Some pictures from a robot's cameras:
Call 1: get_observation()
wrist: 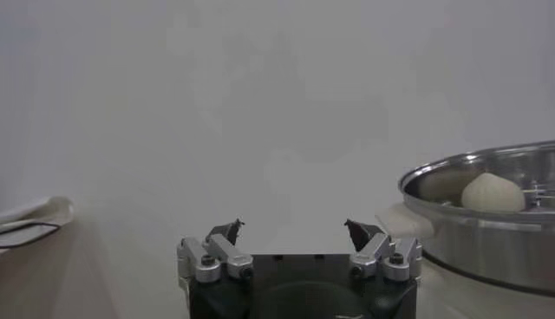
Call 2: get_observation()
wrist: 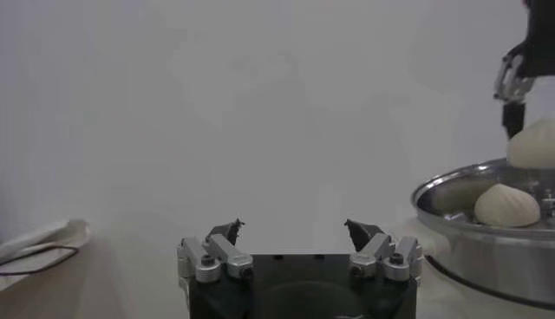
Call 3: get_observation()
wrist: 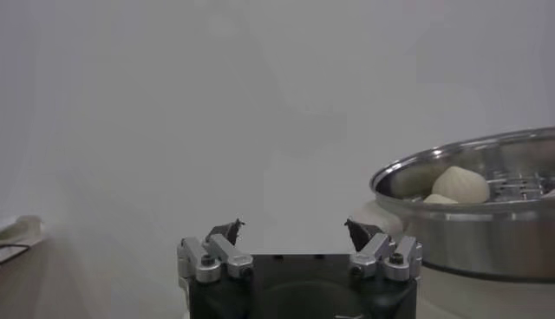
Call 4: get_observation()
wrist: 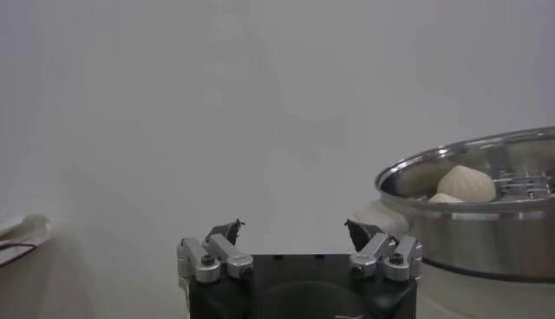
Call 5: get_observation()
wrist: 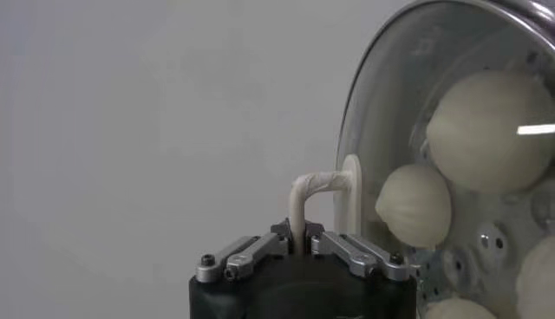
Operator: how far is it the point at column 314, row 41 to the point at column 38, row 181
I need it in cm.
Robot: 51.1 centimetres
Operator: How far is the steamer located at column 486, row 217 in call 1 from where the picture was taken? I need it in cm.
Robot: 25.6 centimetres
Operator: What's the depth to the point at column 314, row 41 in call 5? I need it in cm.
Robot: 47.5 centimetres
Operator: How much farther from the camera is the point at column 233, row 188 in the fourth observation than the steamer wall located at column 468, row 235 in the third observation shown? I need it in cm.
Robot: 38.2 centimetres
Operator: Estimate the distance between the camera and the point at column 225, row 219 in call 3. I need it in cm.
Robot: 65.1 centimetres
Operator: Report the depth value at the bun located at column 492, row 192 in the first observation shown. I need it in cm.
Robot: 39.5 centimetres
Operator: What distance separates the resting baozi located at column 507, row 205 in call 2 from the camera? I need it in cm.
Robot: 39.6 centimetres
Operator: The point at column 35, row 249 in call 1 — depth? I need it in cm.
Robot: 64.8 centimetres
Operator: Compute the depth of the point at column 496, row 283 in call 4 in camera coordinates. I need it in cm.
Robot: 26.1 centimetres
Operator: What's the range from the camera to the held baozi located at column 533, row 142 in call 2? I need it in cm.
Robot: 29.5 centimetres
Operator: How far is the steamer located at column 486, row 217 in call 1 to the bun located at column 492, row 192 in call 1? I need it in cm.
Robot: 17.9 centimetres
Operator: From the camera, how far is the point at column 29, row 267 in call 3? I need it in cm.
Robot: 62.3 centimetres
